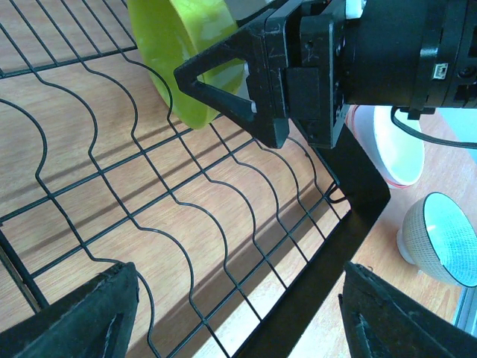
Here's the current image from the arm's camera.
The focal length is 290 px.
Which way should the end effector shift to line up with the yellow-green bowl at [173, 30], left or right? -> Looks like left.
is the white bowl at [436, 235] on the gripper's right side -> Yep
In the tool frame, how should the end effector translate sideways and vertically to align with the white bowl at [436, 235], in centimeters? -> You'd move 26.9cm to the right and 17.2cm down.
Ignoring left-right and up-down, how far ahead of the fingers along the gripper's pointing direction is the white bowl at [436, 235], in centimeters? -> Approximately 25.4cm.
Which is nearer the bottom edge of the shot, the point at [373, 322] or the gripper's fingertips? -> The point at [373, 322] is nearer the bottom of the shot than the gripper's fingertips.
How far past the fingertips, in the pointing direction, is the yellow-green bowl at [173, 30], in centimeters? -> Roughly 19.5cm.
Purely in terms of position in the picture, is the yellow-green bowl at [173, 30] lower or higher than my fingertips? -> In the picture, the yellow-green bowl at [173, 30] appears higher than the fingertips.
